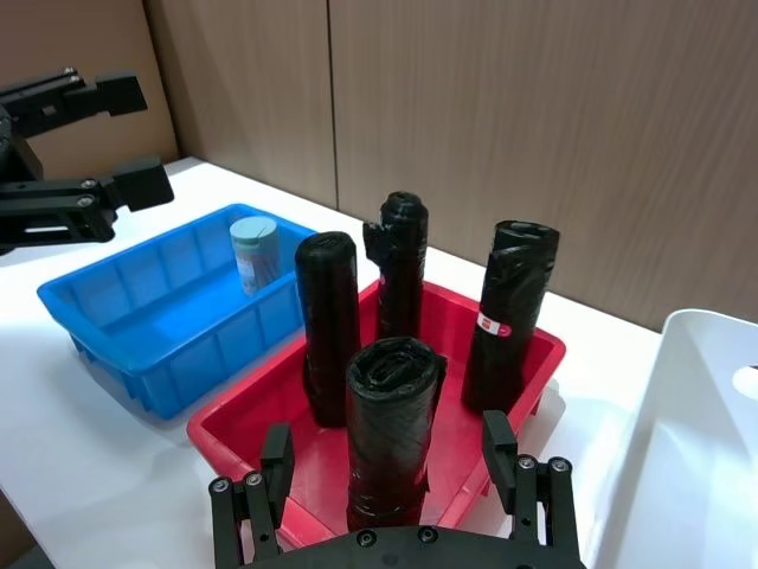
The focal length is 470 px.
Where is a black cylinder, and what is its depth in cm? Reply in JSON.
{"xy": [390, 428], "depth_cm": 21.6}
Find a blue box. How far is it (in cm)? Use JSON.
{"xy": [130, 309], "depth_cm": 49.7}
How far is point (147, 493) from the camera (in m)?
0.337
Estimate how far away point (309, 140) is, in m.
0.677
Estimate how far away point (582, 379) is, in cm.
43.7
